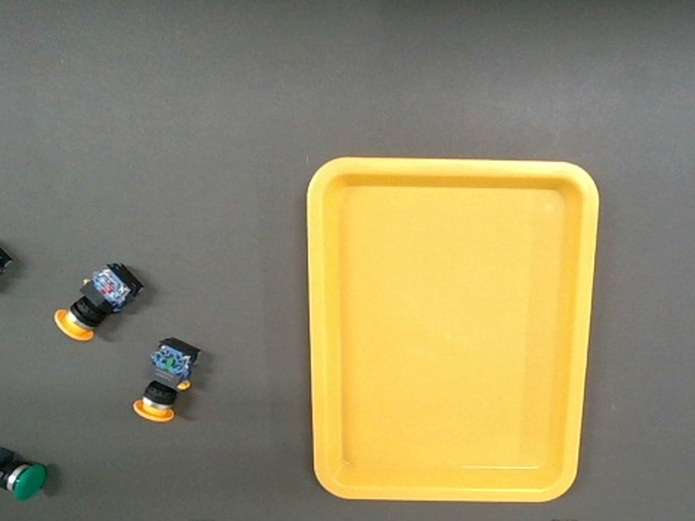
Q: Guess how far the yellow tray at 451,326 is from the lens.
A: Around 0.562 m.
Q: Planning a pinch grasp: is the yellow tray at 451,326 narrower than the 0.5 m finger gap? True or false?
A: True.
